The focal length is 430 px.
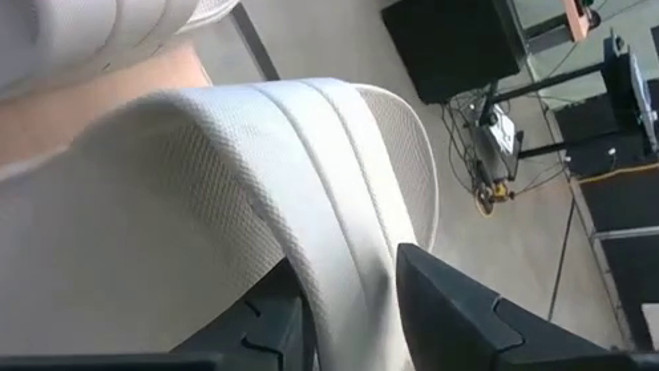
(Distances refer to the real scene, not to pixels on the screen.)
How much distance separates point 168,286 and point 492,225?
3.110 meters

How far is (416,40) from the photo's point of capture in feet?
7.756

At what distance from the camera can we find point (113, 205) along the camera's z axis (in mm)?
135

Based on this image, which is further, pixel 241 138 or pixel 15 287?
pixel 15 287

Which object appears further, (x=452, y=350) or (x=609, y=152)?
(x=609, y=152)

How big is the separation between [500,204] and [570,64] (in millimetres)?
1074

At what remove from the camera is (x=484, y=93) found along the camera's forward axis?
2.971 m

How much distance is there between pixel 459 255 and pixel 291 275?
262.7cm

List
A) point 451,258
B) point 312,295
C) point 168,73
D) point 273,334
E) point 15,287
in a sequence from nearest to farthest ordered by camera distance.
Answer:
1. point 273,334
2. point 312,295
3. point 15,287
4. point 168,73
5. point 451,258

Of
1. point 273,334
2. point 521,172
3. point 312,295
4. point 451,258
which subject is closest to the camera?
point 273,334

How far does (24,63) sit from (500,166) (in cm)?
334.4

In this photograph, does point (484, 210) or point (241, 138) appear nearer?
point (241, 138)

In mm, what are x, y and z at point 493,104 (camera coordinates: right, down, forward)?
(1127, -556, 2972)

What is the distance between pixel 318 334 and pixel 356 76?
2.099 meters

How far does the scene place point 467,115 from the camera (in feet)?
9.772

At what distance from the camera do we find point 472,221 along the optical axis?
9.090 feet

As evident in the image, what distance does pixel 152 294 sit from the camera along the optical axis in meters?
0.141

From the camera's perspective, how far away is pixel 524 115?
3547mm

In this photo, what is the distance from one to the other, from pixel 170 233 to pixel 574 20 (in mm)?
2602

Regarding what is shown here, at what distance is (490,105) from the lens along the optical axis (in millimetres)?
2970

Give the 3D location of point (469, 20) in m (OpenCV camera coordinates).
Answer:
(0.707, -0.830, 2.178)

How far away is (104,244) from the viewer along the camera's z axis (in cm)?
13.9

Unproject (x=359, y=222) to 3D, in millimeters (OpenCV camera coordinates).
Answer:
(7, 9, 103)
